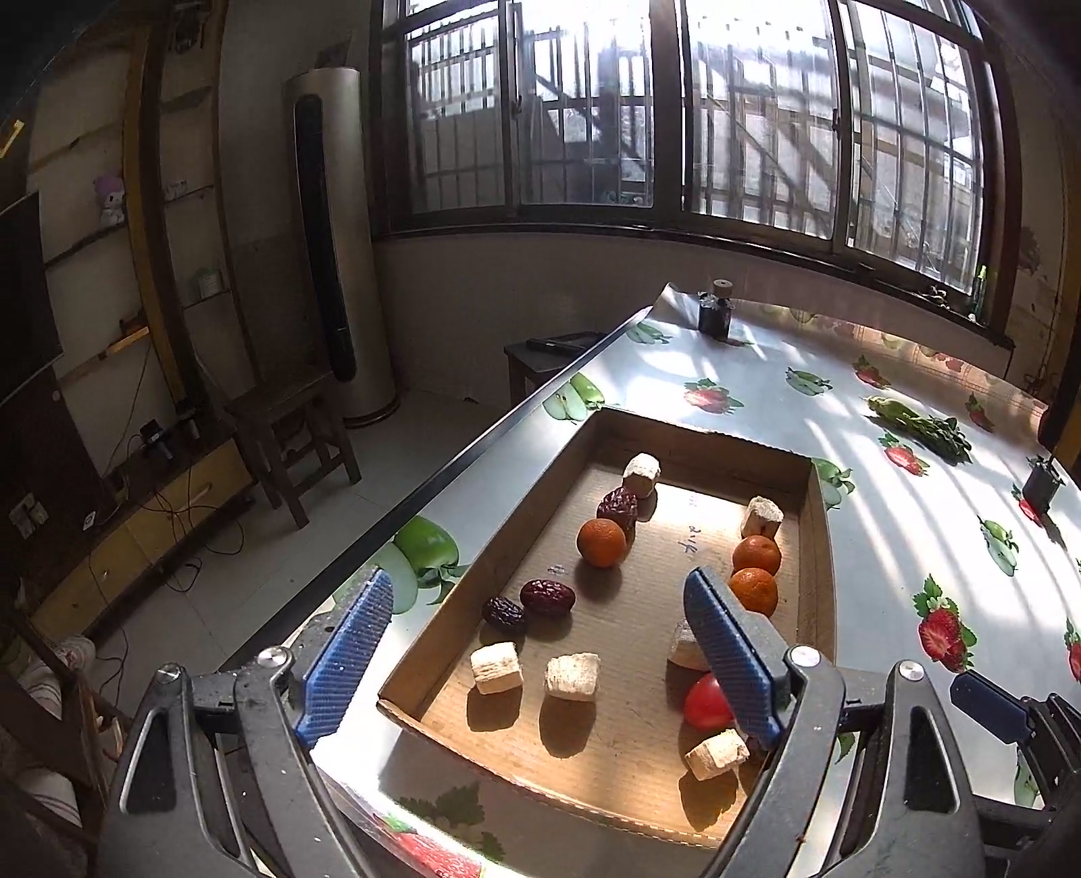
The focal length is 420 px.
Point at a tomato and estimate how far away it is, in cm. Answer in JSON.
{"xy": [707, 711], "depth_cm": 15.9}
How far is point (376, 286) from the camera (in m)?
1.703
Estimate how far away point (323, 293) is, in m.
1.495
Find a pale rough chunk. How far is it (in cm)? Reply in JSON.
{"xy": [497, 672], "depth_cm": 18.6}
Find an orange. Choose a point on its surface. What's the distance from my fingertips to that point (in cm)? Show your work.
Where the fingertips would meet: at (538, 563), depth ≈ 13.1 cm
Orange: at (602, 544), depth ≈ 25.2 cm
Ahead = object depth - fingertip depth = 25.2 - 13.1 = 12.1 cm
Right of the fingertips ≈ 3.9 cm
Down from the fingertips ≈ 2.0 cm
Straight-line distance = √(ahead² + right² + down²) = √(12.1² + 3.9² + 2.0²) = 12.9 cm
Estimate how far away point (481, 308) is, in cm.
165.4
